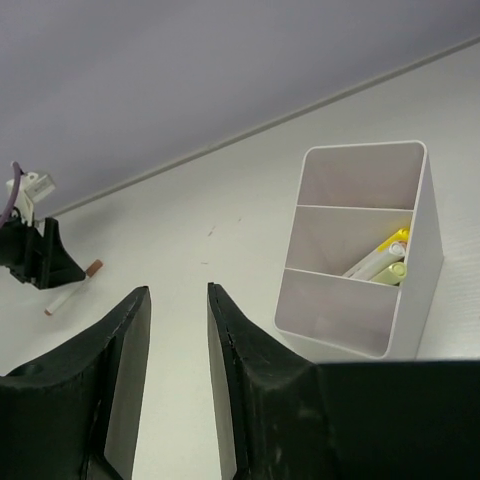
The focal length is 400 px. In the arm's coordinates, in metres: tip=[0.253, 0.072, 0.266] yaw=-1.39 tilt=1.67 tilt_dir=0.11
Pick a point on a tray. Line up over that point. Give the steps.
Tray: at (360, 240)
Spot straight below the gripper: (360, 473)
Gap right in the image ≈ 0.068 m
Gap up in the image ≈ 0.142 m
Image right, in the arm's axes = (cos(yaw), sin(yaw)) = (cos(-1.39), sin(-1.39)) = (0.180, -0.984)
Image up, in the arm's axes = (-sin(yaw), cos(yaw)) = (0.984, 0.180)
Move = gap right × image right + gap up × image up = 0.068 × (0.180, -0.984) + 0.142 × (0.984, 0.180) = (0.152, -0.041) m
Goal = tip + move = (0.253, 0.072) + (0.152, -0.041) = (0.405, 0.031) m
Distance to move = √(0.152² + (-0.041)²) = 0.157 m
Already lined up (within 0.02 m)? 0.157 ≥ 0.02, so no
